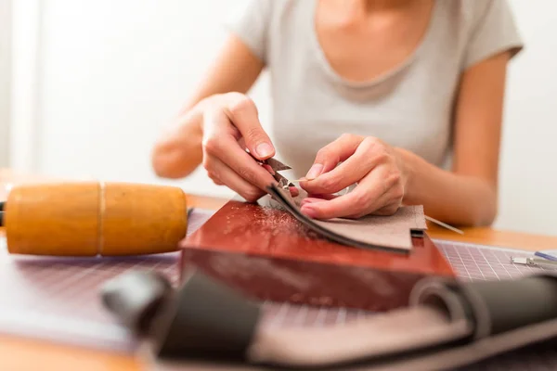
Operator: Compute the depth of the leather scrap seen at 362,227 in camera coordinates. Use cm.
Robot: Approximately 70.4 centimeters.
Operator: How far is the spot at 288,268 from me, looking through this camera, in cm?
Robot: It's about 58.9 centimeters away.
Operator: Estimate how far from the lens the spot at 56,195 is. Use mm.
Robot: Depth: 646 millimeters.
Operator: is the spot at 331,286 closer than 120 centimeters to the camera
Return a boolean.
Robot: true
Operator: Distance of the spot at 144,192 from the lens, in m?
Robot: It's 0.676 meters away.
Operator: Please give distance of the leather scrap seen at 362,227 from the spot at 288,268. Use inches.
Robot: About 5.3 inches apart.
